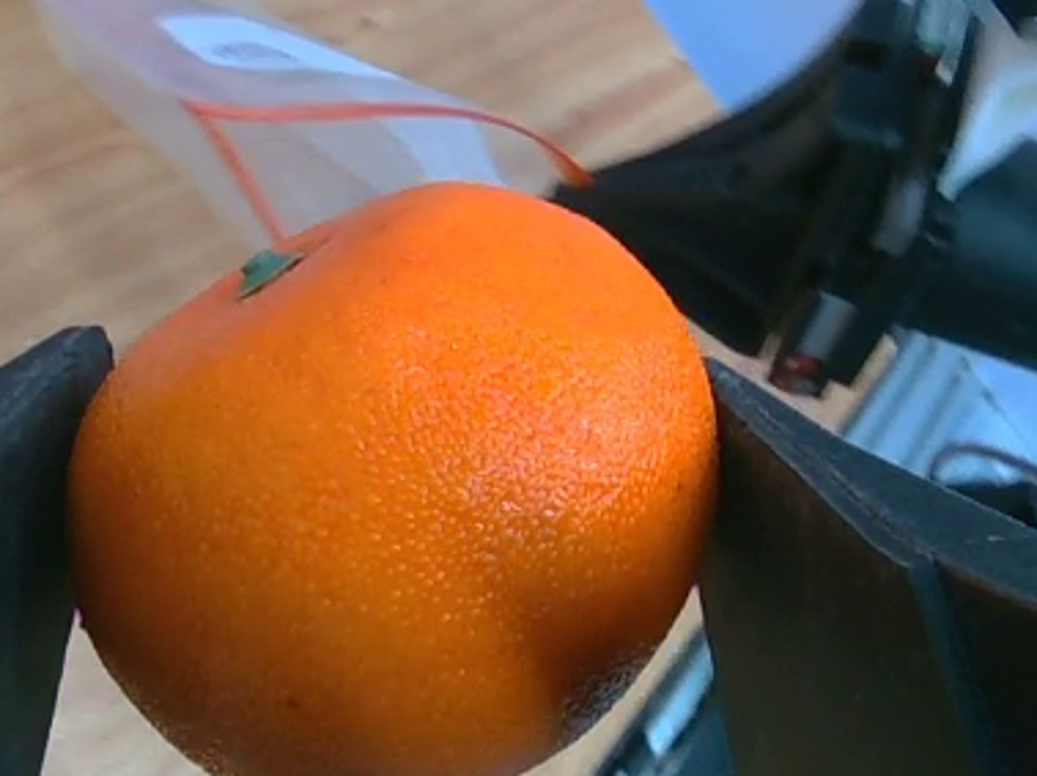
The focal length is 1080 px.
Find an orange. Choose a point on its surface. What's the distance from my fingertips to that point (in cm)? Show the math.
Where the fingertips would meet: pixel (392, 368), depth ≈ 14.9 cm
Orange: pixel (396, 483), depth ≈ 9.6 cm
Forward = object depth - fingertip depth = 9.6 - 14.9 = -5.3 cm
Right of the fingertips ≈ 0.1 cm
Down from the fingertips ≈ 0.4 cm
Distance = sqrt(forward^2 + right^2 + down^2) = sqrt((-5.3)^2 + 0.1^2 + 0.4^2) = 5.3 cm
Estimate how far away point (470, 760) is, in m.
0.10
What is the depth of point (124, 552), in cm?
10.2
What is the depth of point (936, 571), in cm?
7.8
